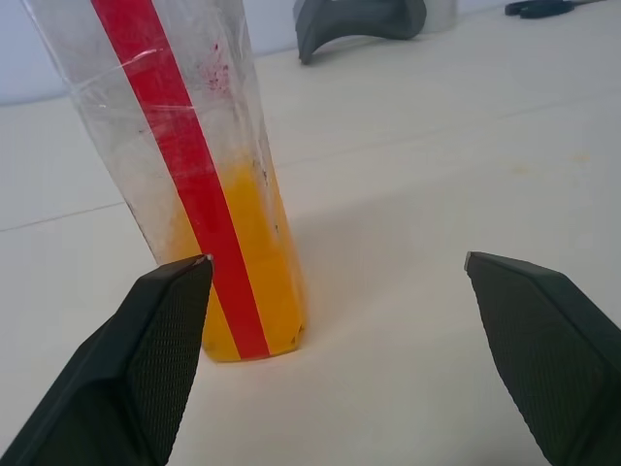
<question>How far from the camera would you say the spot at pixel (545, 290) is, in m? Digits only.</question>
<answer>0.071</answer>
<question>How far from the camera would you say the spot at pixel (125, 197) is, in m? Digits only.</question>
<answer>0.124</answer>
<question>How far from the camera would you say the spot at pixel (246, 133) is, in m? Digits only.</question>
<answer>0.120</answer>
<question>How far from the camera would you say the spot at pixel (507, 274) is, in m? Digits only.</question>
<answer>0.083</answer>
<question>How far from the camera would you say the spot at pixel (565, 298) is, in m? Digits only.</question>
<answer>0.069</answer>
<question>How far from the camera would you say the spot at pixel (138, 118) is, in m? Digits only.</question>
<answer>0.110</answer>
